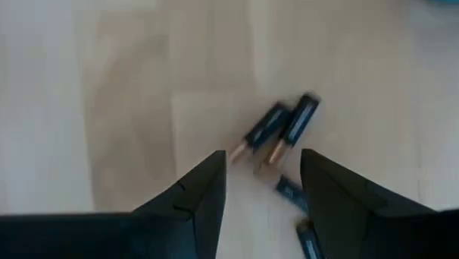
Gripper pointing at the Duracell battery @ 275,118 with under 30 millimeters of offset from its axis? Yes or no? yes
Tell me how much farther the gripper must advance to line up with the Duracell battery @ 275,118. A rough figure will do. around 30 millimeters
